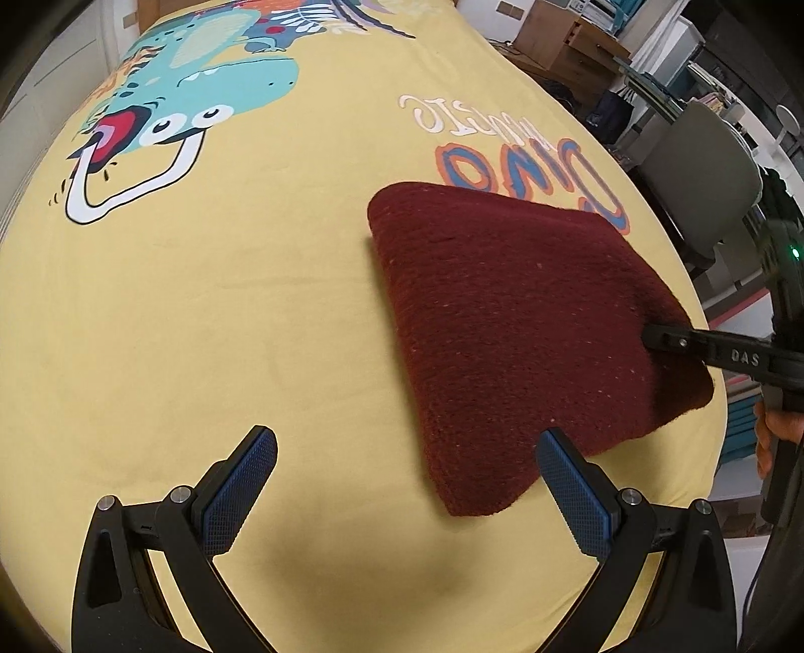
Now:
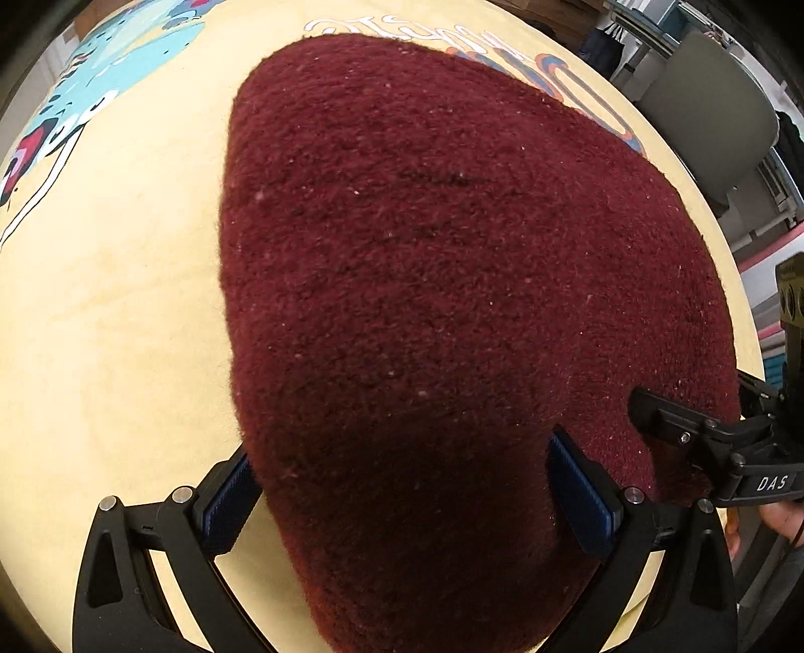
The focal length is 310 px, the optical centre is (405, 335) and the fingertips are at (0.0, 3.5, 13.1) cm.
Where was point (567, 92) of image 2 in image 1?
[577, 180]
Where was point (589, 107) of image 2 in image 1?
[591, 191]
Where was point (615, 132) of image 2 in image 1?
[607, 214]
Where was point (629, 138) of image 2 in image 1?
[618, 216]
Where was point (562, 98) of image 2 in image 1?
[572, 190]
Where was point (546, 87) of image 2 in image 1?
[563, 180]
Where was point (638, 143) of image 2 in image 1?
[625, 219]
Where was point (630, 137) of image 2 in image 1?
[620, 214]
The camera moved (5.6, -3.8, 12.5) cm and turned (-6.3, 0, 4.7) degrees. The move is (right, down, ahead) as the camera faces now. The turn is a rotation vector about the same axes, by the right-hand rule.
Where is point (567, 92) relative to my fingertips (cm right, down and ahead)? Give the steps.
Same point in image 1: (577, 180)
Lens distortion: too large to triangulate
Estimated depth ≈ 15.5 cm
Right of the camera ≈ 12.2 cm
Down from the camera ≈ -18.4 cm
Offset = (right, down, depth) - fingertips = (12.2, -18.4, 15.5) - (0.0, 3.5, 13.1) = (12.2, -21.9, 2.4) cm
Is that point where the fingertips would close? no
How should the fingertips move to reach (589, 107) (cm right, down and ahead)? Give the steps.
Same point in image 1: (591, 191)
Lens distortion: too large to triangulate
Estimated depth ≈ 15.4 cm
Right of the camera ≈ 13.8 cm
Down from the camera ≈ -17.2 cm
Offset = (right, down, depth) - fingertips = (13.8, -17.2, 15.4) - (0.0, 3.5, 13.1) = (13.8, -20.7, 2.3) cm
Is that point where the fingertips would close? no
